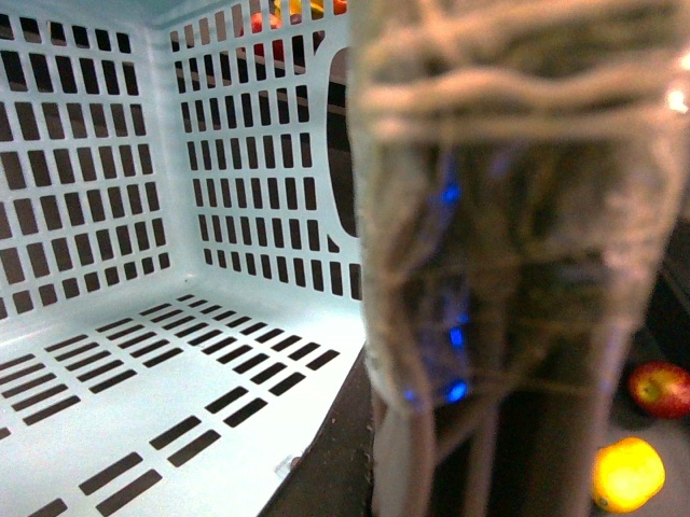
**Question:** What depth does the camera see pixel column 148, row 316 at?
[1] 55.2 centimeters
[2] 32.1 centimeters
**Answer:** [2]

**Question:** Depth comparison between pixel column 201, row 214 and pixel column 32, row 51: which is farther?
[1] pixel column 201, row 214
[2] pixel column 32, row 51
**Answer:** [1]

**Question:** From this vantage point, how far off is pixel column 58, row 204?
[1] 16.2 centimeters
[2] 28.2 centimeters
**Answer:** [2]

